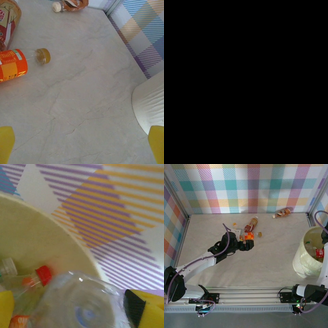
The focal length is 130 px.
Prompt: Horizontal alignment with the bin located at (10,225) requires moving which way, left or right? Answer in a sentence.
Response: To grasp the bin located at (10,225), the jaws have to slide left.

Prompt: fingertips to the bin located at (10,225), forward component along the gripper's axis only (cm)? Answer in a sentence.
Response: Moving straight along its axis, the tool tip reaches the level of the bin located at (10,225) after 8.3 cm.

